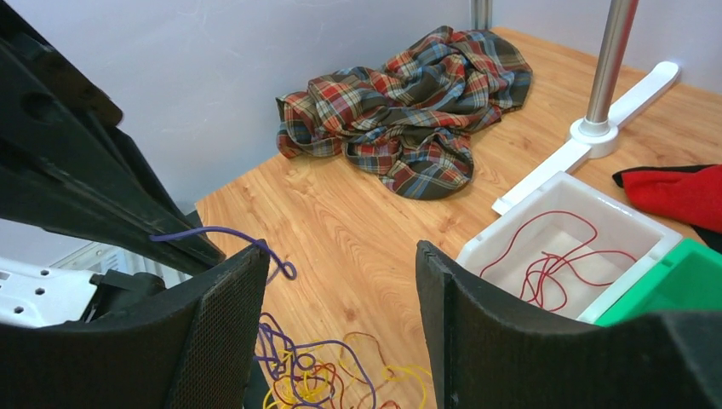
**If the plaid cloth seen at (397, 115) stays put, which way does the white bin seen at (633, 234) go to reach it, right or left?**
left

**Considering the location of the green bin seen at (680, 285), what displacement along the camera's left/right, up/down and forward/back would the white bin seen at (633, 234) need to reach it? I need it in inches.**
right: 1.3 in, down: 1.8 in and back: 0.5 in

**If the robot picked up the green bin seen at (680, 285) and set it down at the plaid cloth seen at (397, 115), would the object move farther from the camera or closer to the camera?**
farther

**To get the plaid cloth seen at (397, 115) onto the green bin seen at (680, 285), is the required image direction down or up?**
down

